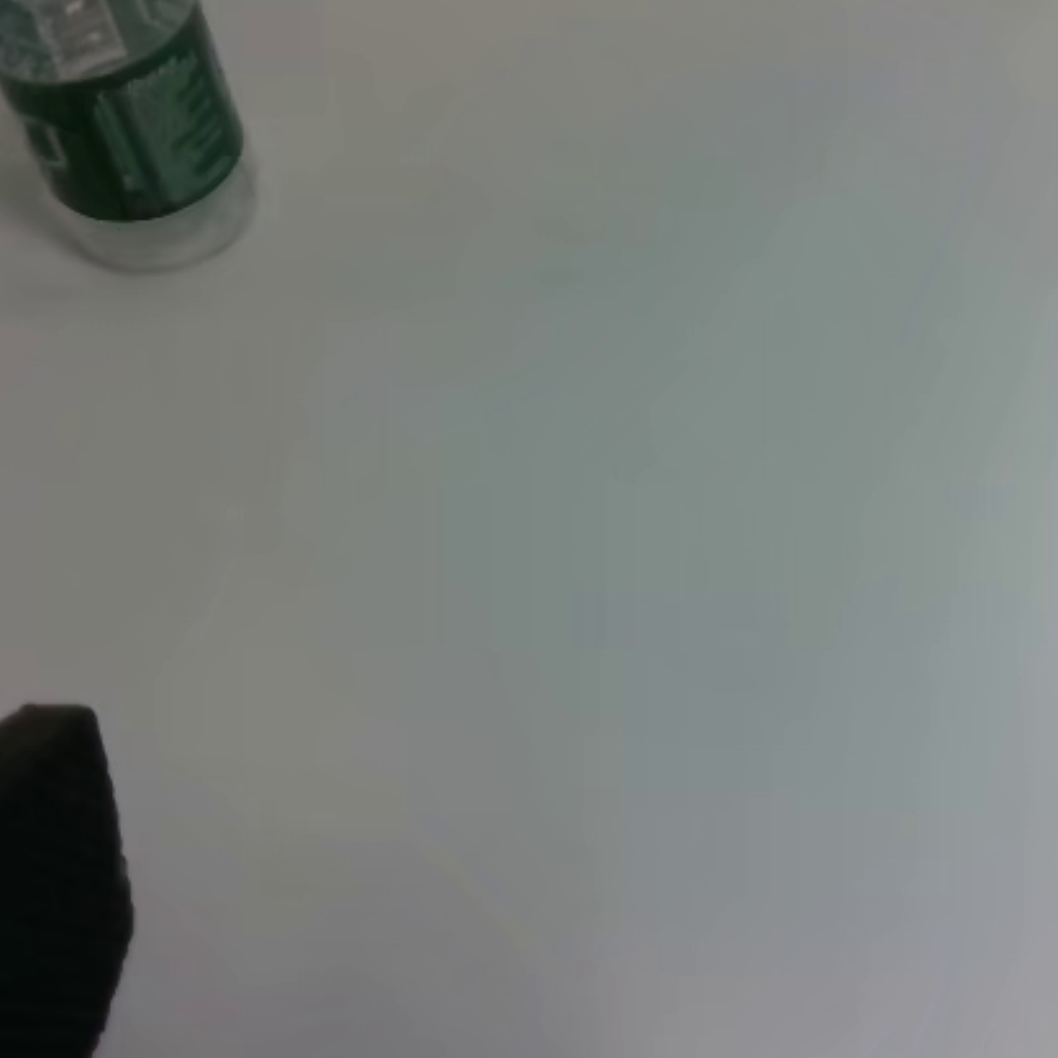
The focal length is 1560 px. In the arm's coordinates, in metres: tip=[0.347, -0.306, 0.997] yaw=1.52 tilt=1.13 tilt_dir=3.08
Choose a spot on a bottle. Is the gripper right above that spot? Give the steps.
Bottle: at (108, 85)
Going straight down, the gripper lands: below the image
Gap right in the image ≈ -0.144 m
Gap up in the image ≈ 0.267 m
Image right, in the arm's axes = (cos(yaw), sin(yaw)) = (cos(1.52), sin(1.52)) = (0.051, 0.999)
Image up, in the arm's axes = (-sin(yaw), cos(yaw)) = (-0.999, 0.051)
Move = gap right * image right + gap up * image up = -0.144 * (0.051, 0.999) + 0.267 * (-0.999, 0.051) = (-0.274, -0.130) m
New position = tip + move = (0.347, -0.306) + (-0.274, -0.130) = (0.073, -0.436) m
Length of the move = sqrt((-0.274)^2 + (-0.130)^2) = 0.303 m
Lined up (within 0.02 m)? 0.303 >= 0.02, so no
